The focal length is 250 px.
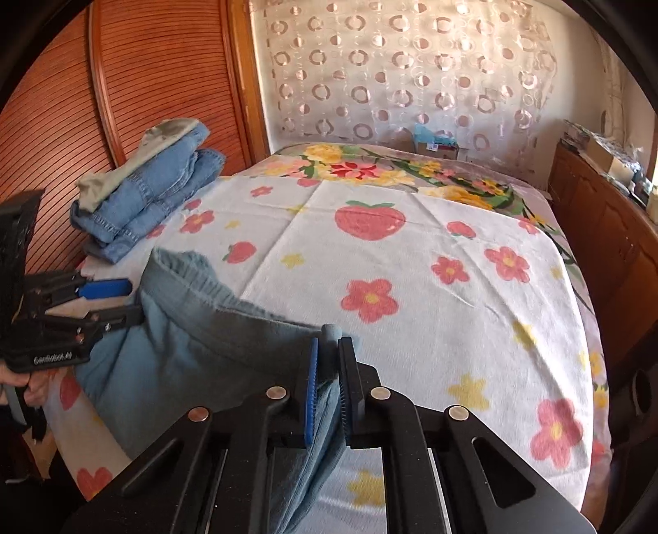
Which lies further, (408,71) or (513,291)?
(408,71)

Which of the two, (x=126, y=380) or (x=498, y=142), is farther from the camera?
(x=498, y=142)

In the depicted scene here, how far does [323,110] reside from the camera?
172.5cm

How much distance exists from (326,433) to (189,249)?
25.4 cm

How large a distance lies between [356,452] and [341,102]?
2129 mm

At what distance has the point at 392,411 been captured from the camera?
6.8 cm

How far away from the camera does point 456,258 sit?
8.82 inches

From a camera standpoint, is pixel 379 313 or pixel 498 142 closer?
pixel 379 313

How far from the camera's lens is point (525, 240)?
239 millimetres

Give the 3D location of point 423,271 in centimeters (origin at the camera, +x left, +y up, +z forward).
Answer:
(-8.5, 1.2, 21.6)

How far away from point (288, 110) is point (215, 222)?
6.712 ft

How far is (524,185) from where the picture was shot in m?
1.032

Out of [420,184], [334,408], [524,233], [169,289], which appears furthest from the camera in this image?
[420,184]

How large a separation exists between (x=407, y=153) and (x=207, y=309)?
1.373 metres

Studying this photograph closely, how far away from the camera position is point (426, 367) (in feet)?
0.513

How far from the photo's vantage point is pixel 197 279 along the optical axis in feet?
0.646

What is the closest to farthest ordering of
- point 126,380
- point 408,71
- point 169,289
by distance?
point 126,380
point 169,289
point 408,71

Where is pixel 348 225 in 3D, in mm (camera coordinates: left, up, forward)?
(-24, 64, 273)

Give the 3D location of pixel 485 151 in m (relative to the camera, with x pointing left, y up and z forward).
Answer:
(-1.183, 0.993, 1.472)

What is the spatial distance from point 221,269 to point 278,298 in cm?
7.6

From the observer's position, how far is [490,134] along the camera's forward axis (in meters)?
1.367

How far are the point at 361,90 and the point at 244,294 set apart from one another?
1977 mm

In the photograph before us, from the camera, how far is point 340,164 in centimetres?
112.3
